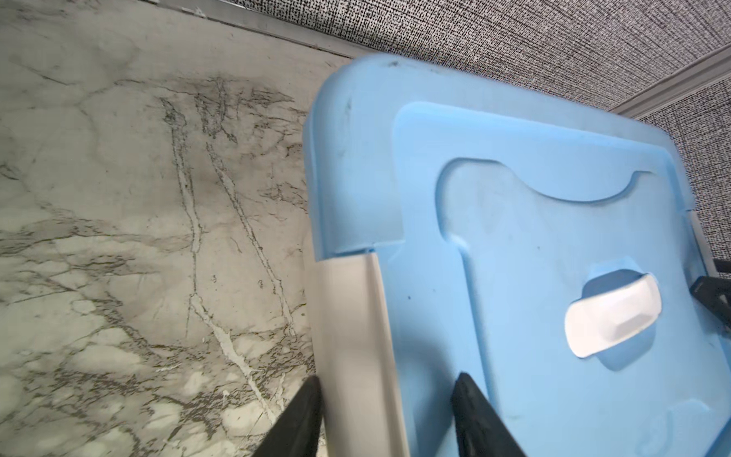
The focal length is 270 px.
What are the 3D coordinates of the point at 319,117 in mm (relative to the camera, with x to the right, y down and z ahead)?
(-15, -35, 96)

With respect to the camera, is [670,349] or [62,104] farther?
[62,104]

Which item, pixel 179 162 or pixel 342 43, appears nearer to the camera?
pixel 179 162

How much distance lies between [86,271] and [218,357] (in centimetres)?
10.1

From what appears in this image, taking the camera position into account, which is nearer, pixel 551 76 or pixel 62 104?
pixel 62 104

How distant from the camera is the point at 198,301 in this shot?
220 millimetres

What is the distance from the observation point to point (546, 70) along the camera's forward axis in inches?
17.90

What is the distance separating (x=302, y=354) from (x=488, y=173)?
20.4 cm

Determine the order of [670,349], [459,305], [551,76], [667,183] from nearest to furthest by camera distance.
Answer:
[459,305] → [670,349] → [667,183] → [551,76]

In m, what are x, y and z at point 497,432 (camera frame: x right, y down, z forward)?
(0.033, 0.047, 0.064)

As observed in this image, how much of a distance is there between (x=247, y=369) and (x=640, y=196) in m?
0.32

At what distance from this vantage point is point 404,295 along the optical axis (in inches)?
3.65

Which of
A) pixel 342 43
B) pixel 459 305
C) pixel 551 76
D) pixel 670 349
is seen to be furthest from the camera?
pixel 551 76

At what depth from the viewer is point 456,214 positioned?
0.363 feet

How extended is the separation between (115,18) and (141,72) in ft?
0.15

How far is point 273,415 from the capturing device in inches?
8.74

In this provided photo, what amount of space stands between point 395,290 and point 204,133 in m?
0.24

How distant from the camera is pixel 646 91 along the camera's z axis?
0.53 metres

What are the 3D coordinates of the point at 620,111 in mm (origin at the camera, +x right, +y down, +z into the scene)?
(576, -248, 580)

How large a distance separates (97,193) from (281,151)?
0.13 metres

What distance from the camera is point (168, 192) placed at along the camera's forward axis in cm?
22.9

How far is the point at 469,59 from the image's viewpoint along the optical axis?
16.27 inches

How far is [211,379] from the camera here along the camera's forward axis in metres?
0.21
